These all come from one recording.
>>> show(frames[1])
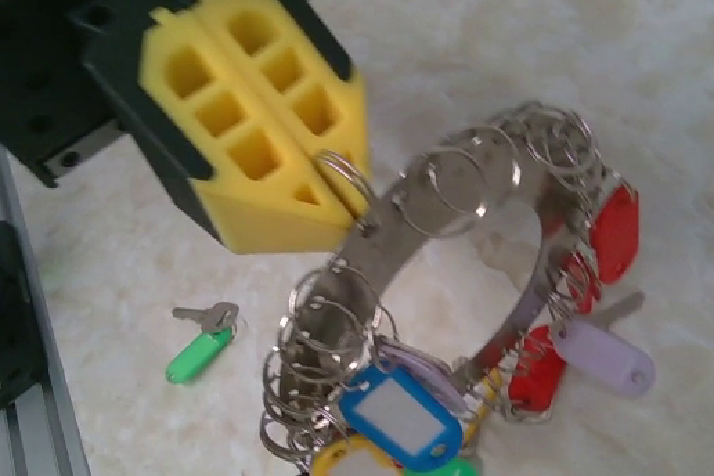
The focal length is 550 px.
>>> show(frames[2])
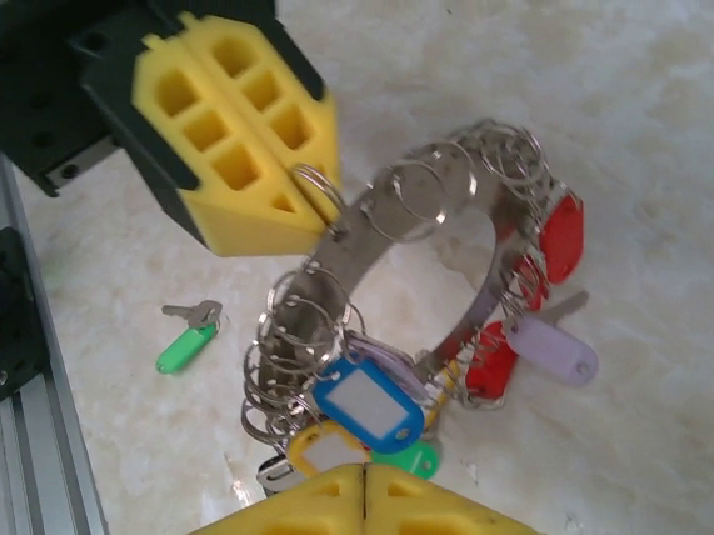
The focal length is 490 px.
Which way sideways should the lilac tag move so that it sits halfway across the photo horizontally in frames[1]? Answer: left
